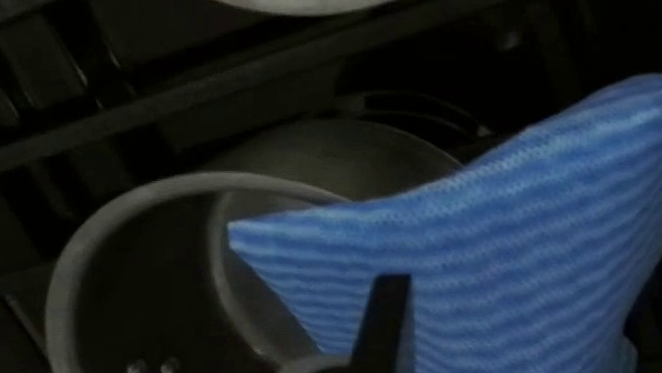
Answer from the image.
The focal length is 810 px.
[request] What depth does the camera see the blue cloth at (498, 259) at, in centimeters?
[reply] 19.7 cm from the camera.
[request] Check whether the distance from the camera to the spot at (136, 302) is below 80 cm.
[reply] Yes
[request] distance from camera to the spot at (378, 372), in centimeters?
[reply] 12.1 cm, roughly.
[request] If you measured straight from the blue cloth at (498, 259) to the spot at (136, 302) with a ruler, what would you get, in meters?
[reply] It comes to 0.159 m.
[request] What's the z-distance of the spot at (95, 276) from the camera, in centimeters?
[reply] Estimated at 27.9 cm.
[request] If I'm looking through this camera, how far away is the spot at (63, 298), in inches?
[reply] About 10.6 in from the camera.
